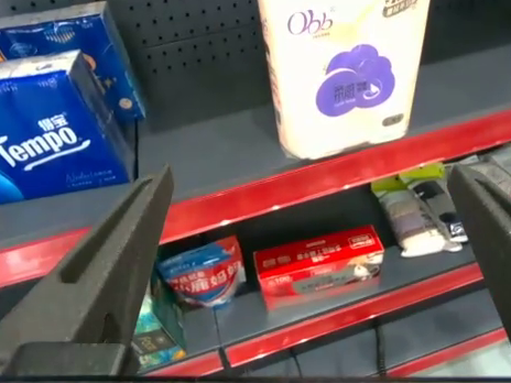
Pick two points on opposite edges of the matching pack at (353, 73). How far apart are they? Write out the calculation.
True size ≈ 15.3 cm
Opposite edges: (269, 73), (416, 73)
Size in pixels = 416 - 269 = 147 px
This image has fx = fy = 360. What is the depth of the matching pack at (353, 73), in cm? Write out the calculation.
Distance = focal length × true size / size in pixels = 360 × 15.3 / 147 = 37.5 cm
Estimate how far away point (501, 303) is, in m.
0.095
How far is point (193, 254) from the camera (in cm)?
63.1
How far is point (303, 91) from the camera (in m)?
0.351
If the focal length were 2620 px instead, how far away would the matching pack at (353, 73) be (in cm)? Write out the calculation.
Distance = focal length × true size / size in pixels = 2620 × 15.3 / 147 = 272.7 cm
